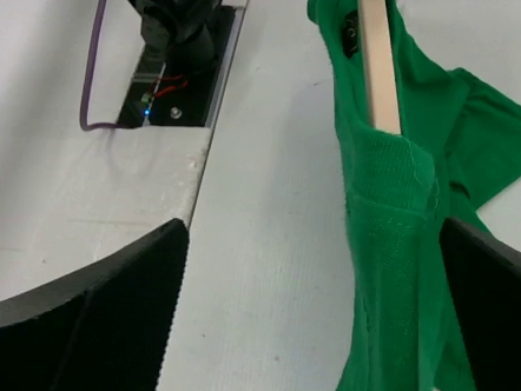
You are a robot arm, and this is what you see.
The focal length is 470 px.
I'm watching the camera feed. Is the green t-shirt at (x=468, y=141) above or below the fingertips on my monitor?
In the picture, the green t-shirt at (x=468, y=141) is above the fingertips.

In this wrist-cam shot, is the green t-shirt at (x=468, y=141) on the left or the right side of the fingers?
Looks like right.

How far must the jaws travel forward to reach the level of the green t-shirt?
Close to 270 mm.

